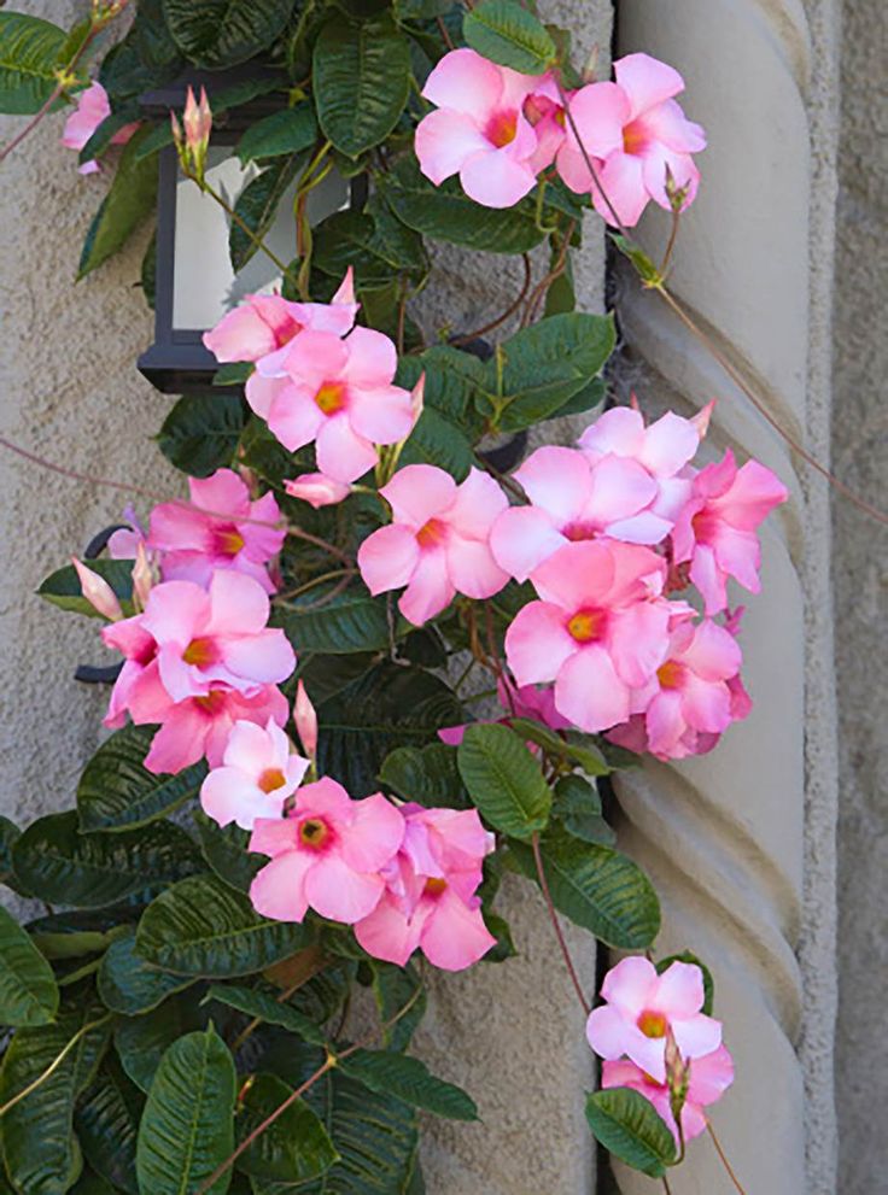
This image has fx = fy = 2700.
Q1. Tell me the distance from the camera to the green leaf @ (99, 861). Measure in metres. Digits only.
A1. 1.50

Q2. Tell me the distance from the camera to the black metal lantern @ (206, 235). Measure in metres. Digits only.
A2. 1.57

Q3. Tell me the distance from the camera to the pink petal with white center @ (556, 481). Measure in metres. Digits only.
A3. 1.37

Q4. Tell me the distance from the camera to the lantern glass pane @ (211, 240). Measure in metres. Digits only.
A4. 1.57

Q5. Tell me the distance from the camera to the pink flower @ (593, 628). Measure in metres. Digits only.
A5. 1.36

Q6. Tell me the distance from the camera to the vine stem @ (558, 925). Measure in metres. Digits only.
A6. 1.48

